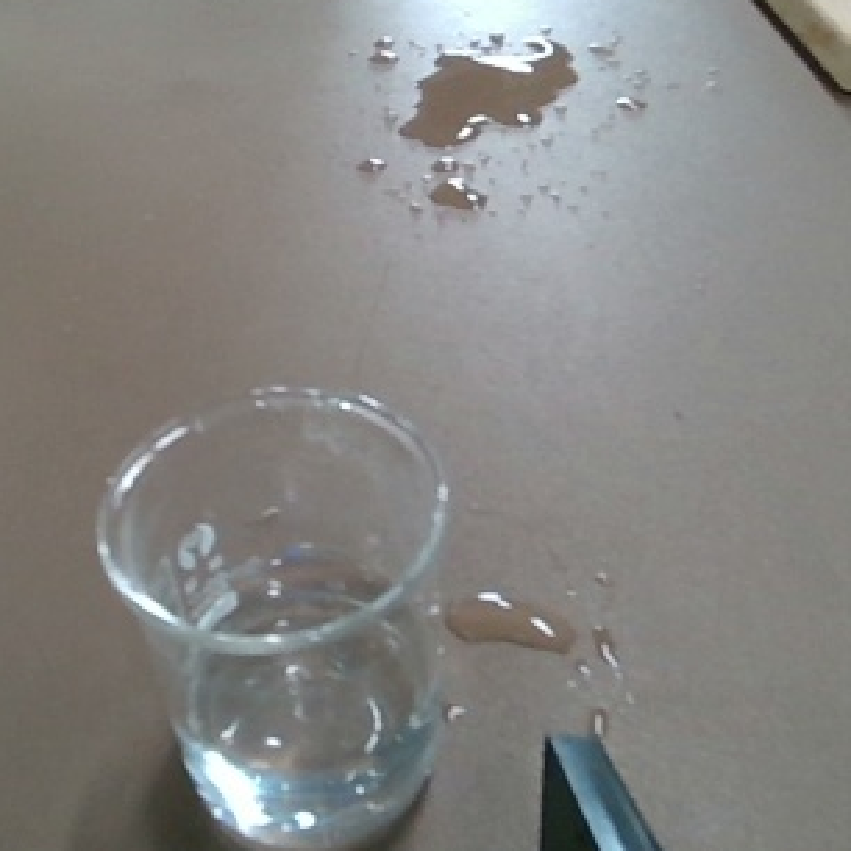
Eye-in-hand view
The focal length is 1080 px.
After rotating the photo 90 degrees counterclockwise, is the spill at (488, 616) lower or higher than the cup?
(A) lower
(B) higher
B
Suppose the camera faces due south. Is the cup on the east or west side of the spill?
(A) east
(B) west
A
